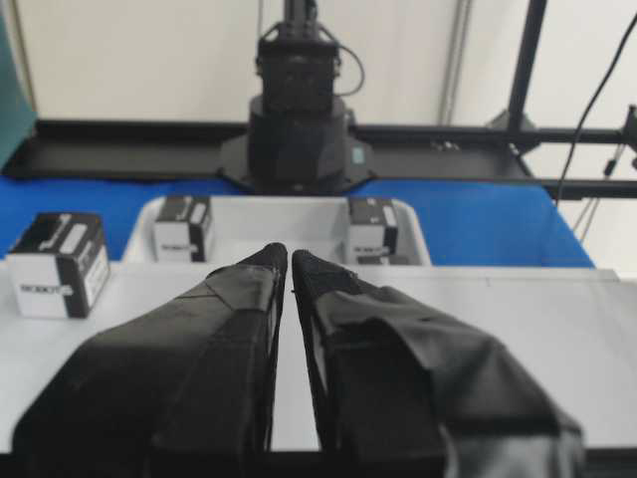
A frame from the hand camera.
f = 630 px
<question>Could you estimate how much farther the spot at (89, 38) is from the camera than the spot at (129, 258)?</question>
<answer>approximately 21.5 inches</answer>
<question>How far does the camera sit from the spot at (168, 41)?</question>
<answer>approximately 43.0 inches</answer>
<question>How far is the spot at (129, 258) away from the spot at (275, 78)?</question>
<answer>approximately 9.5 inches</answer>
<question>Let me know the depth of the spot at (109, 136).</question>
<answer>approximately 34.0 inches</answer>
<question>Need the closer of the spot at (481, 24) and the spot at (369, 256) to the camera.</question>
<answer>the spot at (369, 256)</answer>
